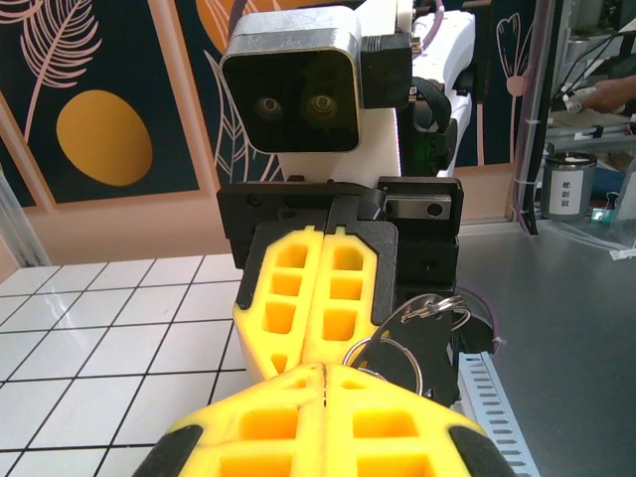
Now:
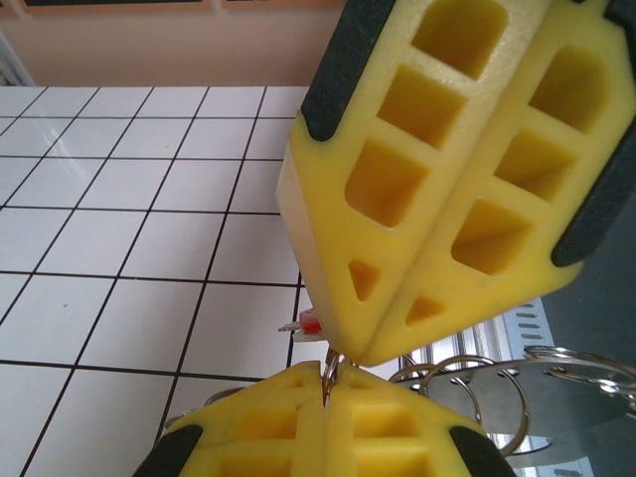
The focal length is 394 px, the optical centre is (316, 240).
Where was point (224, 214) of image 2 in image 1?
[216, 371]
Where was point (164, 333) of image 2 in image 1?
out of view
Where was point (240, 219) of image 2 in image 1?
[231, 374]
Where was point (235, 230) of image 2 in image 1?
[226, 385]
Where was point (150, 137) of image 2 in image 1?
[150, 304]
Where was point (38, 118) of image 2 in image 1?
[50, 294]
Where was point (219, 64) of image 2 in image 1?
[213, 235]
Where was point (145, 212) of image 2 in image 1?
[142, 375]
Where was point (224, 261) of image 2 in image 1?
hidden
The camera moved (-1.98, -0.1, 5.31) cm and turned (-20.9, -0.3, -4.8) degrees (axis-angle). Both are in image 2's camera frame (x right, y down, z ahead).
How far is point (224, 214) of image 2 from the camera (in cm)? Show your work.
Match in image 1: (216, 371)
Lens distortion: small
Corrected for the turn = (216, 371) rotated by (20.9, 0.3, 4.8) degrees = (219, 215)
Disparity in x = 219 − 224 = -5 px, too small to triangulate
Depth ≈ 47.8 cm
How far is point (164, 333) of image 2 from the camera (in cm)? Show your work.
Match in image 1: out of view, so can't triangulate
Depth ≈ 38.0 cm
